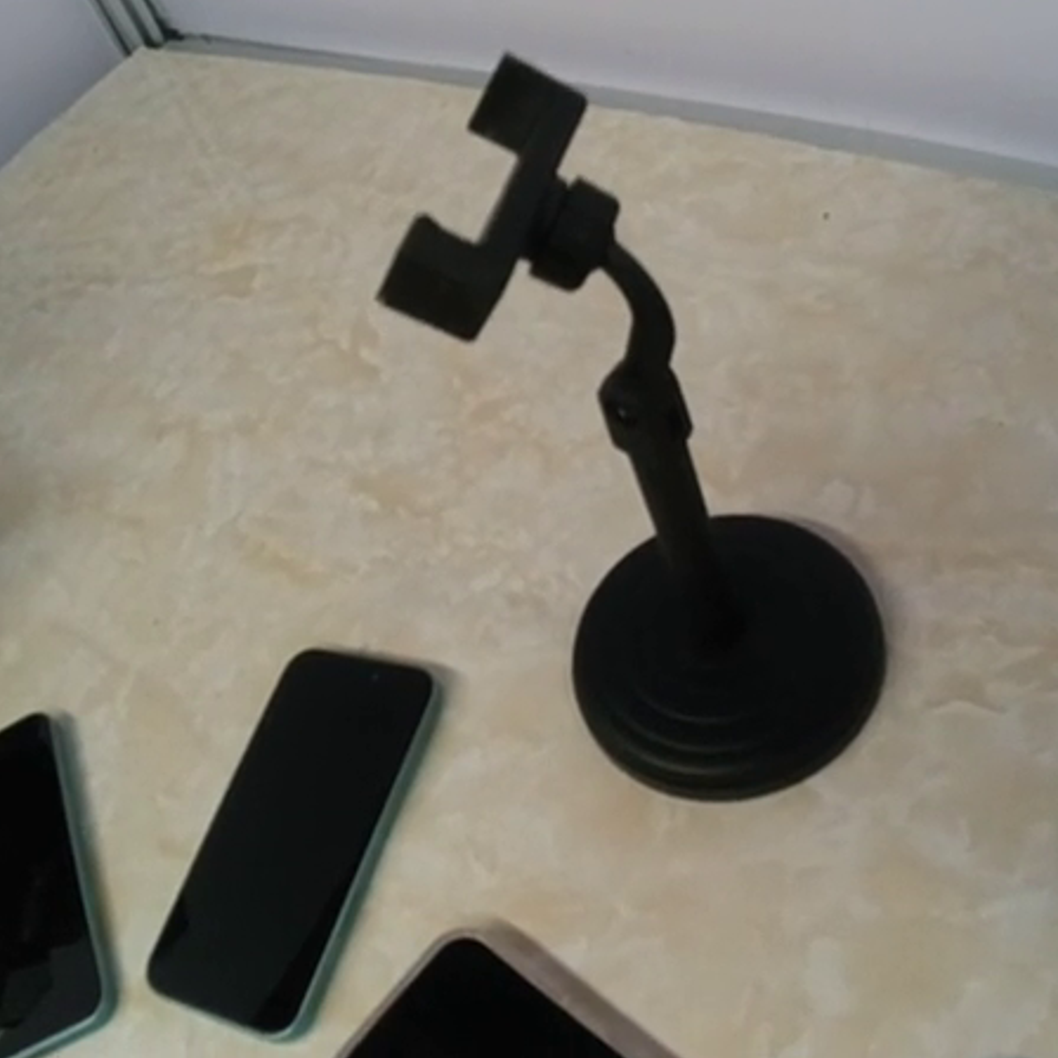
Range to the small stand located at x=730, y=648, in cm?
41.6 centimeters.
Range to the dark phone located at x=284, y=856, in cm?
41.8 centimeters.
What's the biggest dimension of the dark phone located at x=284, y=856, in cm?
14.4 centimeters.
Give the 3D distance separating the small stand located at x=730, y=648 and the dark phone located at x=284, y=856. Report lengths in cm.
17.7 centimeters.
